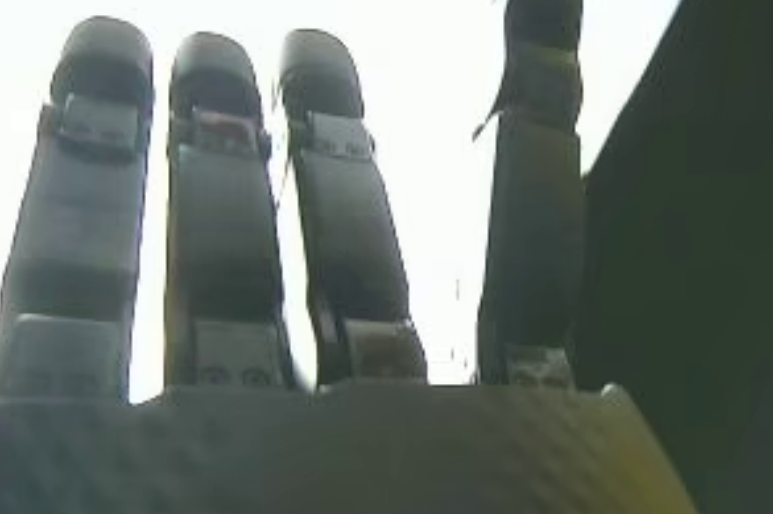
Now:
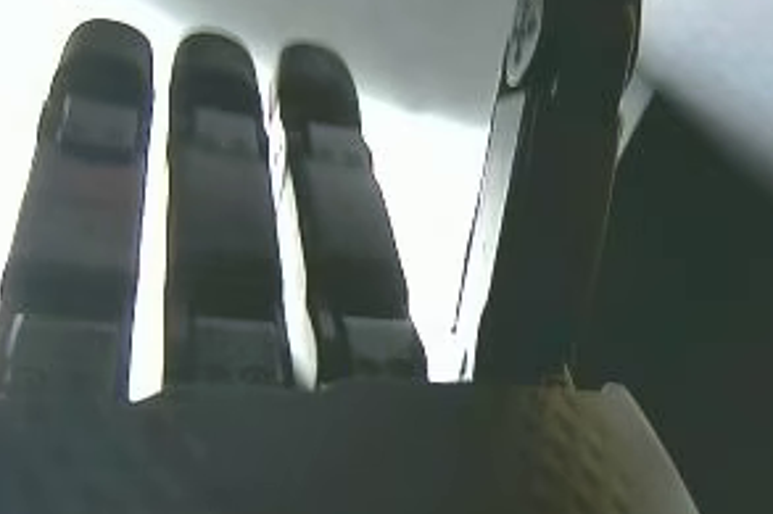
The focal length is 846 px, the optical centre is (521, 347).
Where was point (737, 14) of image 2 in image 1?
out of view
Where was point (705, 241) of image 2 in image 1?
out of view
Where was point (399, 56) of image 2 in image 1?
out of view
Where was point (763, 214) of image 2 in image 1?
out of view
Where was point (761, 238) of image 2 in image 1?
out of view
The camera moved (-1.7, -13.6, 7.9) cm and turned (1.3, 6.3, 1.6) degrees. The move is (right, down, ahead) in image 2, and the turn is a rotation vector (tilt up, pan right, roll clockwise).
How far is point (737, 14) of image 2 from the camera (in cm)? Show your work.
Match in image 1: out of view, so can't triangulate
Depth by eye: about 34.1 cm
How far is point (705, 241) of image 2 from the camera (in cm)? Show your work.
Match in image 1: out of view, so can't triangulate
Depth by eye: about 71.5 cm
